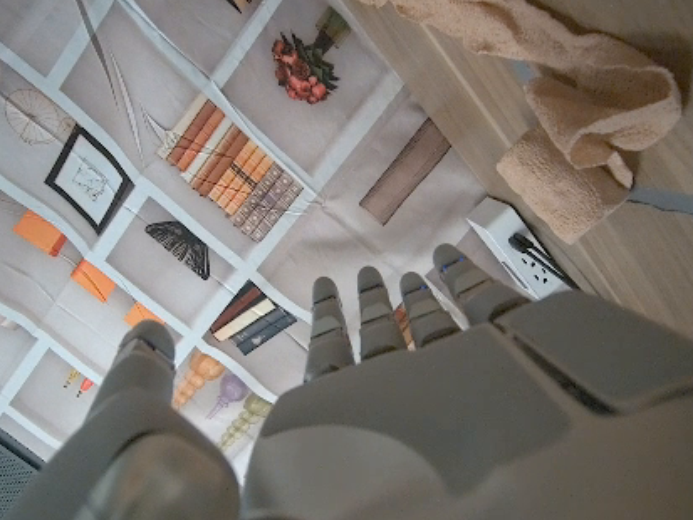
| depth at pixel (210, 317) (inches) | 23.1 |
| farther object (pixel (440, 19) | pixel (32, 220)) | pixel (32, 220) |
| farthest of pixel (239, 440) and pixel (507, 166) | pixel (239, 440) |
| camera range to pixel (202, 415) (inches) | 24.6 |
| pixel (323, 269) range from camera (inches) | 22.9 |
